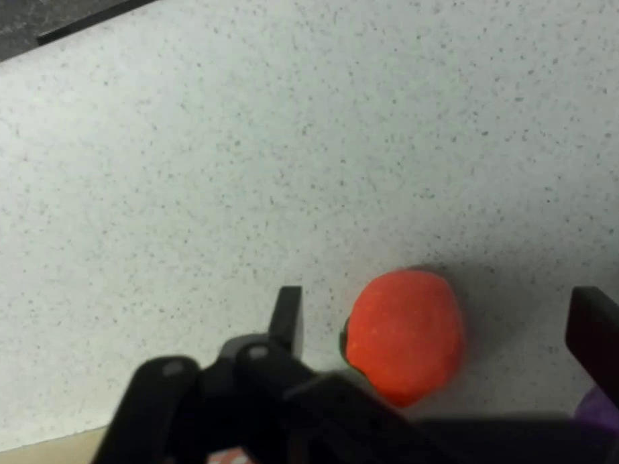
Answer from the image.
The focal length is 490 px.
Operator: What's the depth to the tabletop @ (172, 188) in centimeters? A rough figure will do. Use a full sentence.
Robot: The distance between the lens and the tabletop @ (172, 188) is 24 centimetres.
Operator: Give your best guess for how wide the cherry @ (404, 335) is. (in centimeters) A rough figure will do. Use a full sentence.
Robot: Side to side, the width of the cherry @ (404, 335) is about 5 centimetres.
Operator: What is the depth value of the cherry @ (404, 335) in centimeters? A rough figure will do. Use a full sentence.
Robot: The cherry @ (404, 335) appears at a camera distance of 20 centimetres.
